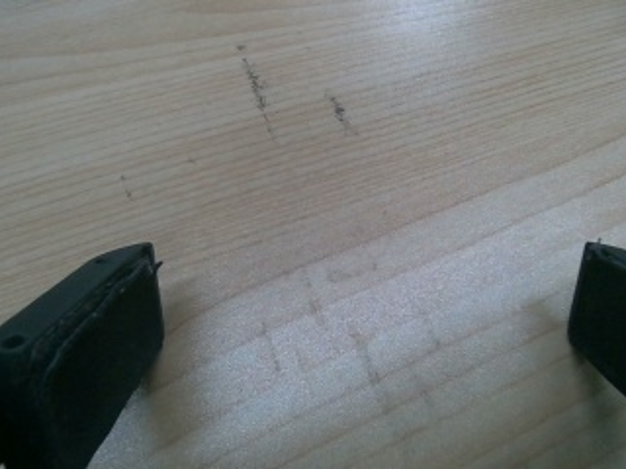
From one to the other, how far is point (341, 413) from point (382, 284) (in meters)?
0.031

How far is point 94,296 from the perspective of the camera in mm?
67

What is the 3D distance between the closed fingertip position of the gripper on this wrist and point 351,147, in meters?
0.033

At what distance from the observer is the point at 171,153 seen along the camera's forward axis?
0.396ft

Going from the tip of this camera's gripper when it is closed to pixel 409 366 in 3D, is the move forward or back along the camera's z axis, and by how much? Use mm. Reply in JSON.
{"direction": "back", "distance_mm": 20}

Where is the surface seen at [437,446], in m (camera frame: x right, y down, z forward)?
(0.025, 0.043, 0.086)

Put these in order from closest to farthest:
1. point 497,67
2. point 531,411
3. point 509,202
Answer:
point 531,411, point 509,202, point 497,67

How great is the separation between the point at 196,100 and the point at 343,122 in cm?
4.5

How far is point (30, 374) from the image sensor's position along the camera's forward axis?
0.177 feet

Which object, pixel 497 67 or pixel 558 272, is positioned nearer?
pixel 558 272

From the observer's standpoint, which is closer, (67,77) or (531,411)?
(531,411)

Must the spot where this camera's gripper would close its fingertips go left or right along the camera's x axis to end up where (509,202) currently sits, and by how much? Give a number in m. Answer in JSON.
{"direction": "right", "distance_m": 0.041}

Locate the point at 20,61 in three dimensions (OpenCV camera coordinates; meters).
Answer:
(-0.096, -0.057, 0.139)

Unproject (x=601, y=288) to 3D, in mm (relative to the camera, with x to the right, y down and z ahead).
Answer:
(52, 10, 75)

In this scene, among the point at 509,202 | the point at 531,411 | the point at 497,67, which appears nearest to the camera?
the point at 531,411

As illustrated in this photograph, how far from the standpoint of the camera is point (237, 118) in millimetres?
126

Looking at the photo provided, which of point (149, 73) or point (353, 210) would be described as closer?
point (353, 210)

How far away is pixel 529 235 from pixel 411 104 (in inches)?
2.01

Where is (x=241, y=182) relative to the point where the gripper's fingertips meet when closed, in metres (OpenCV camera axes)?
(-0.031, -0.022, 0.002)

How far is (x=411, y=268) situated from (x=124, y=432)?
0.073m

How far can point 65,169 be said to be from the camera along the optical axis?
0.392ft

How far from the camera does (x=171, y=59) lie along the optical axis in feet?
0.453

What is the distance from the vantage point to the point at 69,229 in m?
0.111

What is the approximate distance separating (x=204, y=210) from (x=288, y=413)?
5.5cm

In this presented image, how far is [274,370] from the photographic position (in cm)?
9.4

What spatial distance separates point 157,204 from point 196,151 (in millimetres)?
19

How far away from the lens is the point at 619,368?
0.074 m
